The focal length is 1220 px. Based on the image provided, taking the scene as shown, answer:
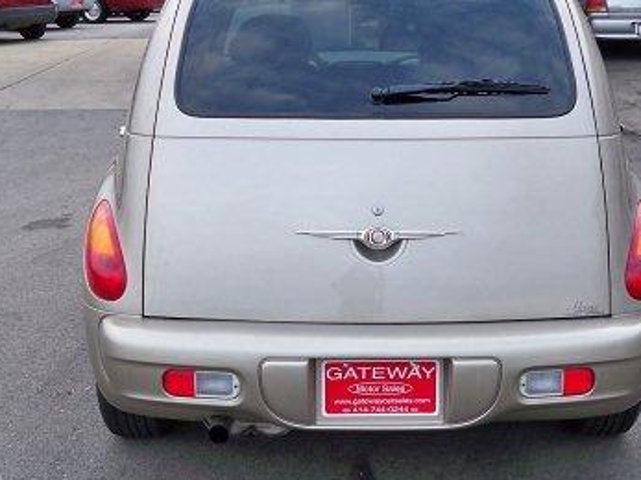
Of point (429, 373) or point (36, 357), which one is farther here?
point (36, 357)

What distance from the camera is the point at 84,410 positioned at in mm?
4658

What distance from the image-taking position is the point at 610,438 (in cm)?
435

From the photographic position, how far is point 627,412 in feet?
13.7

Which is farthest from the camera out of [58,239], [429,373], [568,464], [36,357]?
[58,239]

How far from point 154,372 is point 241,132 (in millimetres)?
755

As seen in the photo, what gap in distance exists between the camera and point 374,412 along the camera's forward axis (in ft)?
11.7

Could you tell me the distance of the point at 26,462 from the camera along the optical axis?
13.8 ft

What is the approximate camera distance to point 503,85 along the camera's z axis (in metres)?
3.72

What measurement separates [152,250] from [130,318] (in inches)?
8.5

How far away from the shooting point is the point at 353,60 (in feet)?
12.7

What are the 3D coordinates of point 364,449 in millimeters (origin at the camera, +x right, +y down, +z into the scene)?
(155, 732, 4285)

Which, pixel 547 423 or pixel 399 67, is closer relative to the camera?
pixel 399 67

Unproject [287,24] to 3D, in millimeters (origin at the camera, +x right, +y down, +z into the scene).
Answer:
(-107, -692, 3907)

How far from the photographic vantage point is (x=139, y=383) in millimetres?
3629

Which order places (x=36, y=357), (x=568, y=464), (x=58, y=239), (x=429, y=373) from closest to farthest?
(x=429, y=373), (x=568, y=464), (x=36, y=357), (x=58, y=239)

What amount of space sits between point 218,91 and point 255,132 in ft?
0.66

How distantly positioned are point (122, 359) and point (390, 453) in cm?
111

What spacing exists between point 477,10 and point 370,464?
1562mm

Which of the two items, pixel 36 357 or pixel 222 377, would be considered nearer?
pixel 222 377

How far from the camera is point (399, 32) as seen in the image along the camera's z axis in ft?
12.7

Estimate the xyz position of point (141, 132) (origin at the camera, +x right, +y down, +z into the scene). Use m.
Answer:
(-0.55, -0.33, 3.73)

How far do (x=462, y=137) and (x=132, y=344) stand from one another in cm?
115
